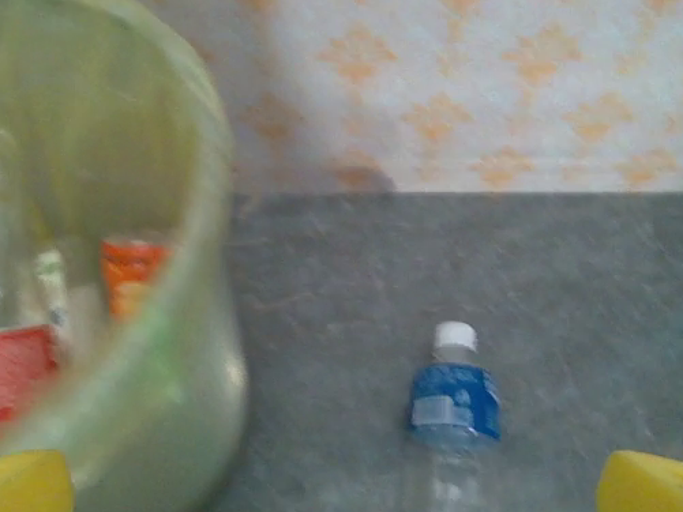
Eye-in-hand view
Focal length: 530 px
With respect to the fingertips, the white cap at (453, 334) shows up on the right side of the frame.
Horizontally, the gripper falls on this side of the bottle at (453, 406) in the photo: left
